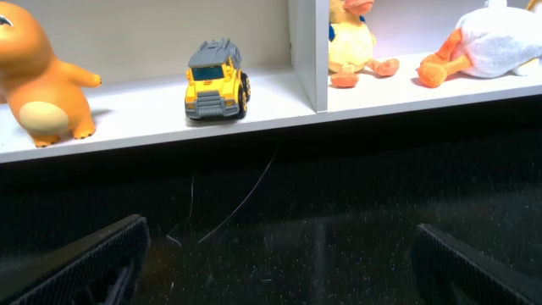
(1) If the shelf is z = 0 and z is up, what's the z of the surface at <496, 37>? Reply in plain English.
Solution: Relative to the shelf, the height of the surface at <496, 37> is 1.9 in.
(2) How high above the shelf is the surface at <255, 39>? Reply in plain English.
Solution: Relative to the shelf, the height of the surface at <255, 39> is 1.5 in.
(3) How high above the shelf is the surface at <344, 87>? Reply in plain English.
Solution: Relative to the shelf, the height of the surface at <344, 87> is 0.0 in.
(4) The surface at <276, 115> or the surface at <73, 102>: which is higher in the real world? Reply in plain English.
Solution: Of the surface at <276, 115> and the surface at <73, 102>, the surface at <73, 102> is higher.
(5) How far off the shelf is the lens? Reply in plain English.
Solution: The lens's height over the shelf is 5.6 in.
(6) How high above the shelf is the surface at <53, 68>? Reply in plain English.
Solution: Relative to the shelf, the height of the surface at <53, 68> is 2.8 in.
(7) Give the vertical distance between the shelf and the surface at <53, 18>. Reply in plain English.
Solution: The surface at <53, 18> is 4.0 in above the shelf.
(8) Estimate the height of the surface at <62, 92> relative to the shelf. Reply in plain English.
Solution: The surface at <62, 92> is 2.0 in above the shelf.
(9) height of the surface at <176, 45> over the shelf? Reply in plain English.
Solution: The surface at <176, 45> is 1.7 in above the shelf.
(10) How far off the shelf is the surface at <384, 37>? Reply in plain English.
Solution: Measured up from the shelf, the surface at <384, 37> is at 1.1 in.
